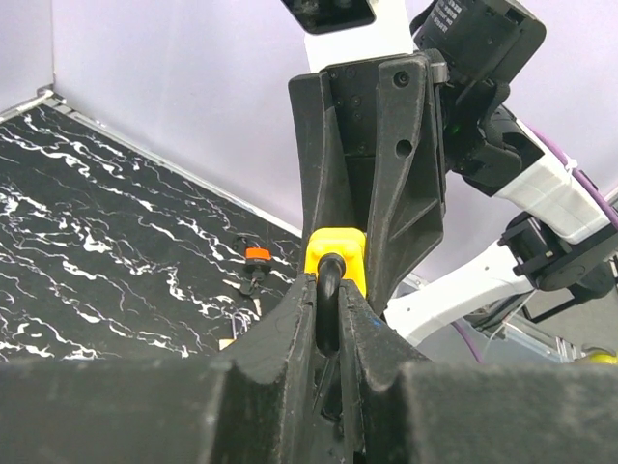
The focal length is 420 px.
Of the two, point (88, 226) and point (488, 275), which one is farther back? point (88, 226)
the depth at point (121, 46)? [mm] 789 mm
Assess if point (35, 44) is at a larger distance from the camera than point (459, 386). yes
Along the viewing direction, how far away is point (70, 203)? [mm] 713 mm
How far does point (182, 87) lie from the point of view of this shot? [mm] 793 mm
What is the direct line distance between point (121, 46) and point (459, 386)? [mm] 909 mm
